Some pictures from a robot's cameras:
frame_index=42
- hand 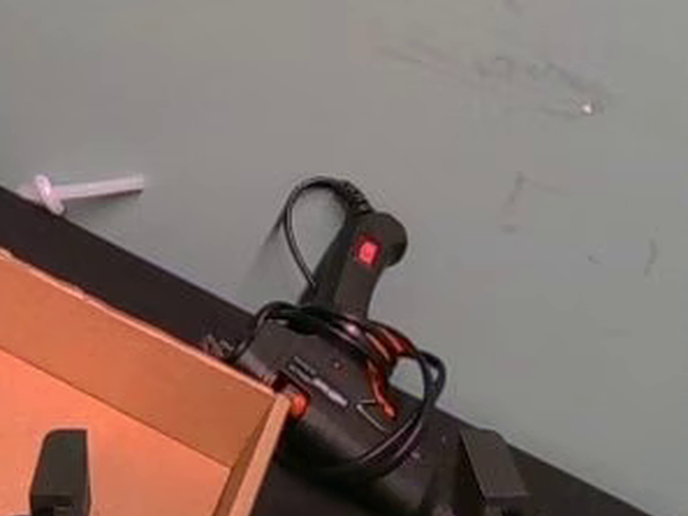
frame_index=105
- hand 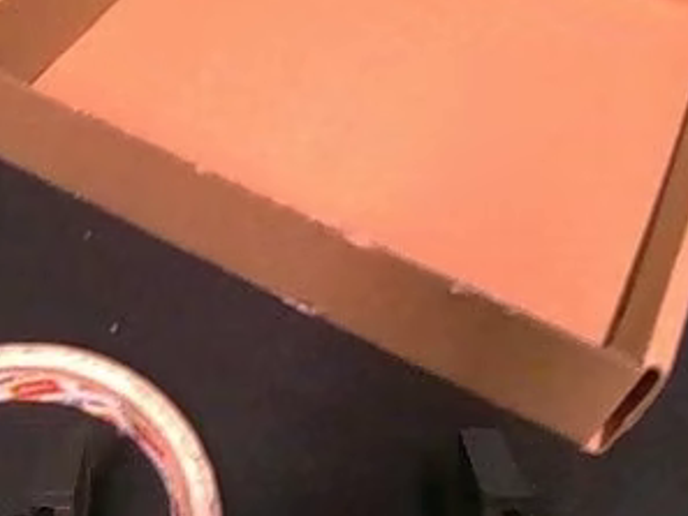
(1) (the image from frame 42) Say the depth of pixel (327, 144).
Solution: It's about 0.402 m away.
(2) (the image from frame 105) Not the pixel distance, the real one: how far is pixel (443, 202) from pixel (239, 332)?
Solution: 0.075 m or so.
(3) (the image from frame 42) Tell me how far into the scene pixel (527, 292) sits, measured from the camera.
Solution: Close to 0.409 m.
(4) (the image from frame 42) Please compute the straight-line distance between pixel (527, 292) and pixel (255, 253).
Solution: Estimated: 0.124 m.
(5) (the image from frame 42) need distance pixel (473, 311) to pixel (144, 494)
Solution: Straight line: 0.171 m.
